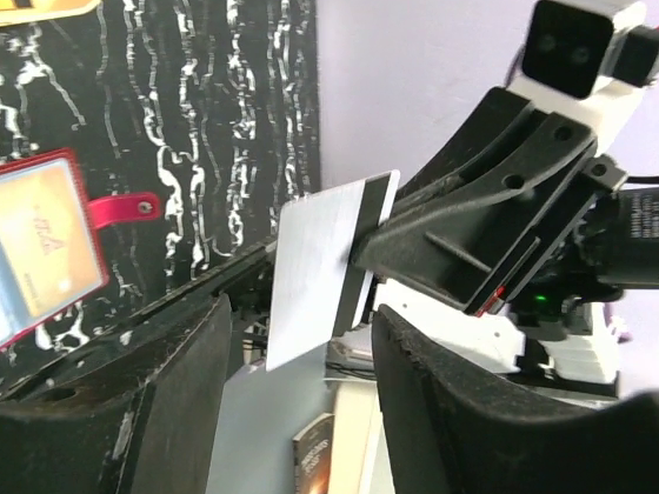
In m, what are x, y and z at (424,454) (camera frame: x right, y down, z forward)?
(0.016, 0.036, 0.079)

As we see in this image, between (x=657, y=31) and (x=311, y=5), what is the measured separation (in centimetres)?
54.9

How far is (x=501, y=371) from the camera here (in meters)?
0.52

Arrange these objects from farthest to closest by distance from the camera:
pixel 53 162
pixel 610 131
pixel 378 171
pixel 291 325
pixel 378 171 > pixel 53 162 > pixel 610 131 > pixel 291 325

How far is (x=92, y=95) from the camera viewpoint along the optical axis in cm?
32.0

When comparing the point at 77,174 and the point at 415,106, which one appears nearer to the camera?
the point at 77,174

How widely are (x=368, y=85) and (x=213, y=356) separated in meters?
0.69

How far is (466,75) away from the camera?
2.260 ft

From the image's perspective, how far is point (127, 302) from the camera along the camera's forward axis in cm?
37.0

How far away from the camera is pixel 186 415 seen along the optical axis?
0.09m

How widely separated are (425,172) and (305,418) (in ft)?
2.20

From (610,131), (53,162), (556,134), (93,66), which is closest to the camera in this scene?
(556,134)

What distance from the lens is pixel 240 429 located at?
0.57 m

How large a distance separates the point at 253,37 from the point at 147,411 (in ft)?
1.74

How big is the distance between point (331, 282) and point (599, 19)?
0.17 m

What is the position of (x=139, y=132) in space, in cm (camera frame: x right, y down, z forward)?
(-15.4, -9.3, 36.6)

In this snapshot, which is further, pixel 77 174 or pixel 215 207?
pixel 215 207

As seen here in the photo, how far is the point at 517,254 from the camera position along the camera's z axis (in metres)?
0.22

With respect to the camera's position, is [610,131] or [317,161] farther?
[317,161]

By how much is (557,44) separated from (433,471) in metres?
0.22

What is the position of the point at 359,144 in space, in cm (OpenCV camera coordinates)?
(4.9, -17.1, 77.0)

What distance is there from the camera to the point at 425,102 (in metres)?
0.72

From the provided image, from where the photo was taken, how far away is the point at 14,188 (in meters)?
0.26
